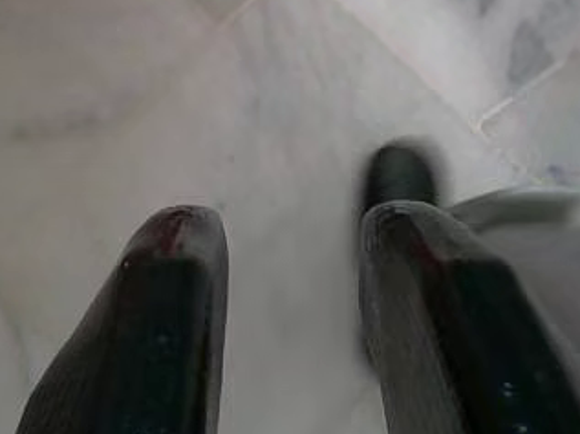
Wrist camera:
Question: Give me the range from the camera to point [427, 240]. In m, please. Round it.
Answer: It's roughly 0.08m from the lens.

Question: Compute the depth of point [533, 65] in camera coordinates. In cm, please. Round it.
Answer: Maybe 63cm.

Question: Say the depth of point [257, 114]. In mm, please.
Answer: 645mm from the camera.

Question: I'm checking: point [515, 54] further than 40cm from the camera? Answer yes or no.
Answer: yes

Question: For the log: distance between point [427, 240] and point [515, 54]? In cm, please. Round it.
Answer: Estimated: 59cm.

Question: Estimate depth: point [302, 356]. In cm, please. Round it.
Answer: 64cm.

